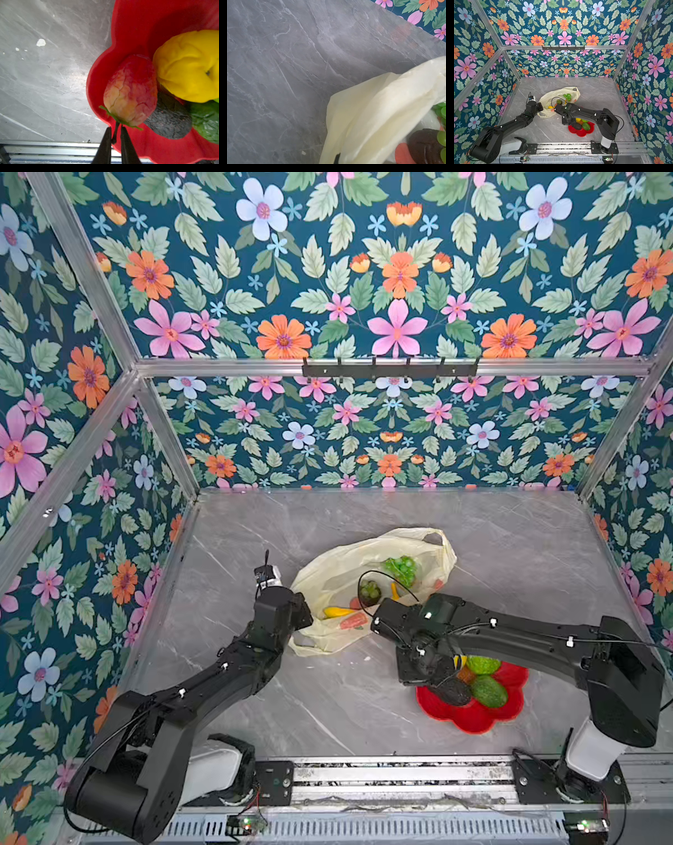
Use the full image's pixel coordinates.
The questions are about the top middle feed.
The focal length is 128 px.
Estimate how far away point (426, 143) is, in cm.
19.7
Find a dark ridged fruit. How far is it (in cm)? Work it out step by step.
Pixel: (425, 150)
Endpoints: (412, 158), (444, 146)
Apparent size = sqrt((444 - 412)**2 + (158 - 146)**2) = 34 px
True size ~ 5.0 cm
Distance from the camera = focal length * true size / apparent size = 128 * 5.0 / 34 = 18.8 cm
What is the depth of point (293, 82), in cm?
19.3
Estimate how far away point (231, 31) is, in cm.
19.1
